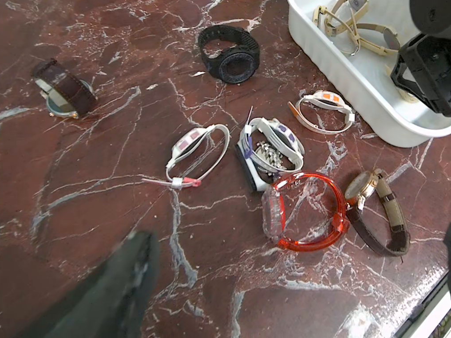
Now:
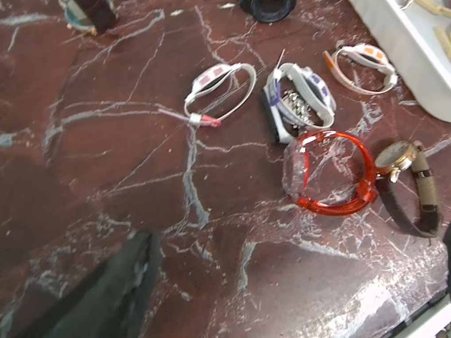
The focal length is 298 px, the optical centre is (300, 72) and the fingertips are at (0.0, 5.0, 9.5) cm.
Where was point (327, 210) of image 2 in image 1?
[307, 247]
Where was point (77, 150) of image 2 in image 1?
[66, 231]
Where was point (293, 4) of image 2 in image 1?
[257, 64]
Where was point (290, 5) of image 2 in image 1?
[254, 66]
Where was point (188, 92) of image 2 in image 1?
[168, 158]
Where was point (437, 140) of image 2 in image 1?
[397, 165]
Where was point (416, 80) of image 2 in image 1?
[370, 115]
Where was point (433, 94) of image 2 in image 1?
[385, 125]
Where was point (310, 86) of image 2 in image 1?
[278, 135]
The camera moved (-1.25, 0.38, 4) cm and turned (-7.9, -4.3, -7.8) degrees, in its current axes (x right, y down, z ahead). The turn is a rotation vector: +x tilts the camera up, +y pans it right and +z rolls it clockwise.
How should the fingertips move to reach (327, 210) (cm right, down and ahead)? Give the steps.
Same point in image 1: (307, 247)
Lens distortion: small
With the camera's turn undone = (307, 247) rotated by (7.9, 4.3, 7.8) degrees = (309, 197)
Disparity in x = 309 - 327 = -18 px
Pixels from centre = 309 - 300 = 9 px
Depth = (focal length × move right - pixels from centre × move ahead) / disparity = (298 × (-1.25) - 9 × 4) / (-18) = (-372.5 - 36) / (-18) = -408.5 / (-18) = 22.7 cm
Right of the camera ≈ 2.0 cm
Down from the camera ≈ 9.9 cm
From the fingertips = (right, down, depth) - fingertips = (2.0, 9.9, 22.7) - (0.0, 5.0, 9.5) = (2.0, 4.9, 13.2) cm
Between the fingers? no
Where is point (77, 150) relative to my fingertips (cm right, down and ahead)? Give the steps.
Same point in image 1: (66, 231)
Lens distortion: small
With the camera's turn undone = (66, 231) rotated by (7.9, 4.3, 7.8) degrees = (96, 147)
Disparity in x = 96 - 77 = 19 px
Pixels from centre = 96 - 300 = -204 px
Depth = (focal length × move right - pixels from centre × move ahead) / disparity = (298 × (-1.25) - (-204) × 4) / 19 = (-372.5 - (-816)) / 19 = 443.5 / 19 = 23.3 cm
Right of the camera ≈ -17.4 cm
Down from the camera ≈ 5.8 cm
From the fingertips = (right, down, depth) - fingertips = (-17.4, 5.8, 23.3) - (0.0, 5.0, 9.5) = (-17.4, 0.8, 13.8) cm
Between the fingers? no
